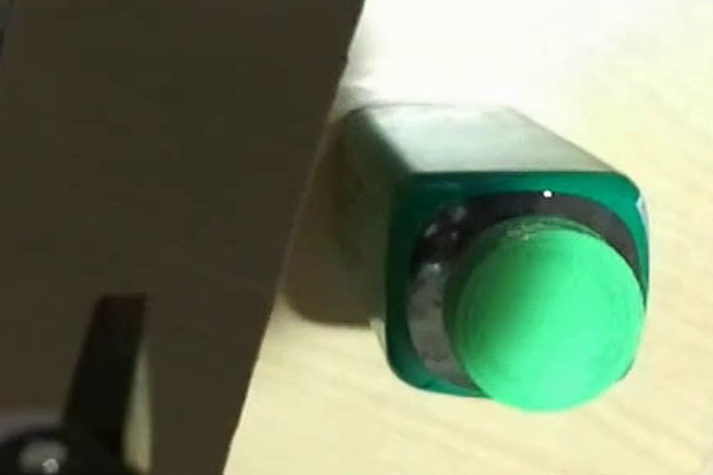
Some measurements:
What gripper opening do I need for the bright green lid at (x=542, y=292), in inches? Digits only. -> 2.3
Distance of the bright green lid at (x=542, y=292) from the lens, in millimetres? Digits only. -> 348
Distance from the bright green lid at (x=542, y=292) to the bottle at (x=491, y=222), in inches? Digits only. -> 1.1
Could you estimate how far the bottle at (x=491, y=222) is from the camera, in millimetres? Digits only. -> 365
